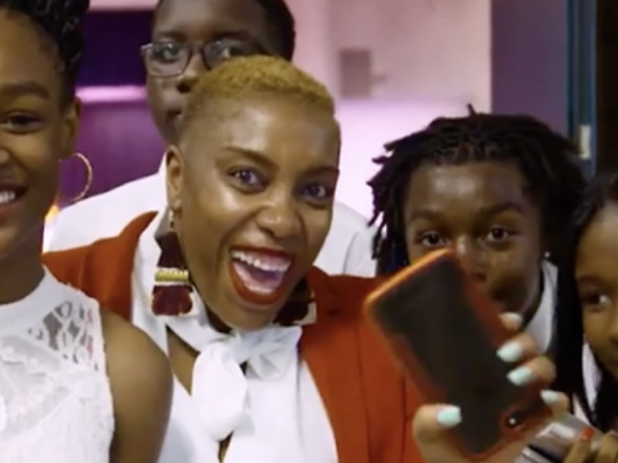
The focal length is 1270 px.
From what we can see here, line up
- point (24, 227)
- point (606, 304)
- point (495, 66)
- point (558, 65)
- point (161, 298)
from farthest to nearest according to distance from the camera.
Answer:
point (495, 66), point (558, 65), point (606, 304), point (161, 298), point (24, 227)

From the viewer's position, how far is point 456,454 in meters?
0.88

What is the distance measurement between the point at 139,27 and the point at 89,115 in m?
0.41

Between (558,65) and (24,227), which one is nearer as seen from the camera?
(24,227)

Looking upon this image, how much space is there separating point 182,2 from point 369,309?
652 mm

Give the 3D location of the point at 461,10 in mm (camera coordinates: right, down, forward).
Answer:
(273, -406, 2437)

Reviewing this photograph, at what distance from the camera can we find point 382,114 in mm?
2508

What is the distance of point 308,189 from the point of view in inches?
35.5

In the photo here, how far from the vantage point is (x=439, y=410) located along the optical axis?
85cm

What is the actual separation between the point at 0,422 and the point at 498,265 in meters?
0.53

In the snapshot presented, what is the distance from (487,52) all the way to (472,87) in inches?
5.5

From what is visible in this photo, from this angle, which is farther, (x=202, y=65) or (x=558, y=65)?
(x=558, y=65)

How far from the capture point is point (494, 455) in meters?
0.88

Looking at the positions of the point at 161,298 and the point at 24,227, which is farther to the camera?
the point at 161,298

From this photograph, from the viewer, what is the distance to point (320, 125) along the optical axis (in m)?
0.91

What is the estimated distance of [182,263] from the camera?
97 cm

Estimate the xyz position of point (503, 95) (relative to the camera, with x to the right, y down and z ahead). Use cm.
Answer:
(30, -22, 211)

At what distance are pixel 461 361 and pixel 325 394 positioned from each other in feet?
0.52

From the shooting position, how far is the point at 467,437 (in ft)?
2.85

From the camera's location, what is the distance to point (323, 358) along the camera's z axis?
3.23ft

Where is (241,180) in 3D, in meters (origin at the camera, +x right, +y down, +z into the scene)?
(-0.05, -0.04, 0.90)

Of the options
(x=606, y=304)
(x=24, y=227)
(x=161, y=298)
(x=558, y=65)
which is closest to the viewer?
(x=24, y=227)

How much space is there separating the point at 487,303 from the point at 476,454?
0.11m
